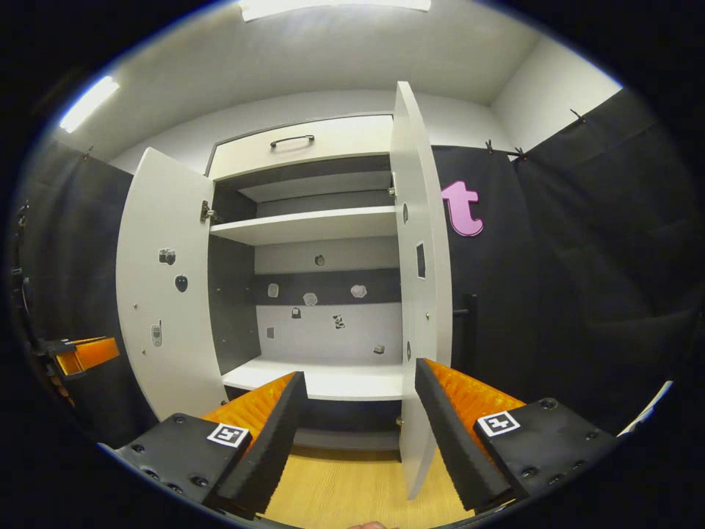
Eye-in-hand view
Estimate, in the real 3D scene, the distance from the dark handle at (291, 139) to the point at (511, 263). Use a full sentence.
The Euclidean distance from the dark handle at (291, 139) to the point at (511, 263) measures 1.010 m.

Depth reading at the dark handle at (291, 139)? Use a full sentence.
The camera is separated from the dark handle at (291, 139) by 0.539 m.

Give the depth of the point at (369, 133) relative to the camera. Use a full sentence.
From where the picture was taken, the point at (369, 133) is about 0.517 m away.

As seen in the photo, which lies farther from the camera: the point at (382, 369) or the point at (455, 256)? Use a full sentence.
Checking the point at (382, 369) against the point at (455, 256), the farther from the camera turns out to be the point at (455, 256).

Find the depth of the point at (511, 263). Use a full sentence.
Measured from the camera, the point at (511, 263) is 0.881 m away.

